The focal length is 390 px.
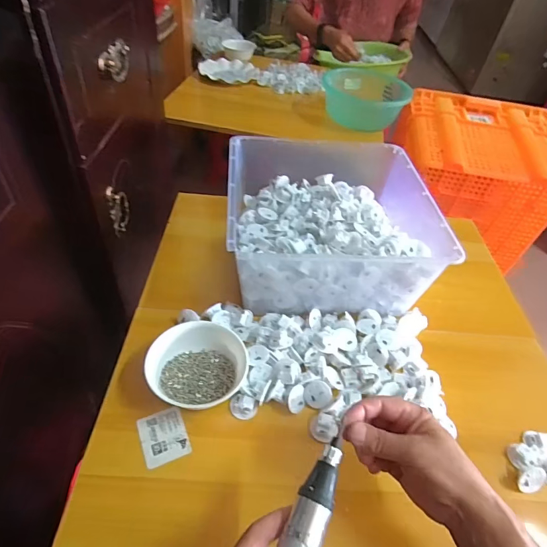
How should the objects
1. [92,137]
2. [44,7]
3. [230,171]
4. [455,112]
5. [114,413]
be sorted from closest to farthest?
1. [44,7]
2. [114,413]
3. [92,137]
4. [230,171]
5. [455,112]

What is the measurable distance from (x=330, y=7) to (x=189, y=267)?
1038 mm

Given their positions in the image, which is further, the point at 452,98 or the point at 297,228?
the point at 452,98

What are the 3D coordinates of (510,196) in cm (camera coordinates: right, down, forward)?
(54.6, -17.8, 89.2)

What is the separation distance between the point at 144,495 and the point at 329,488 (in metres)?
0.205

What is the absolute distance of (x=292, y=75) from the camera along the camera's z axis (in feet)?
3.767

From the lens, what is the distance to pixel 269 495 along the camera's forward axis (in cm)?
40.9

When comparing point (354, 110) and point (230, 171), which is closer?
point (230, 171)

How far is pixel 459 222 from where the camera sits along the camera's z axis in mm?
739

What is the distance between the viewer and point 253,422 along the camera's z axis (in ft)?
1.523

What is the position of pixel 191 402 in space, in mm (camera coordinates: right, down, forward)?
(-98, 155, 464)

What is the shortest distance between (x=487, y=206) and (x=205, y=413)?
32.05 inches

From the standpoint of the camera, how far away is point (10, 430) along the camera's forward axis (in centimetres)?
50.4

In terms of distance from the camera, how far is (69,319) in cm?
58.7

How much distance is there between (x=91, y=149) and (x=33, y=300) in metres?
0.213

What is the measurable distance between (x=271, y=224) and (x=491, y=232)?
26.04 inches

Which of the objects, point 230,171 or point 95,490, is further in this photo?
point 230,171

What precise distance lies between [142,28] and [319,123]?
549mm

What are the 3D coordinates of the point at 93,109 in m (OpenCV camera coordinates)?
(-0.231, -0.210, 0.496)

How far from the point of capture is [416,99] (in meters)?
0.998

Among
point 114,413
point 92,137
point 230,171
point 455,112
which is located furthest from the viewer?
point 455,112

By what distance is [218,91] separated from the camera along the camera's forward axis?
1071 mm

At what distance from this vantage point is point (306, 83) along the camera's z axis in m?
1.129
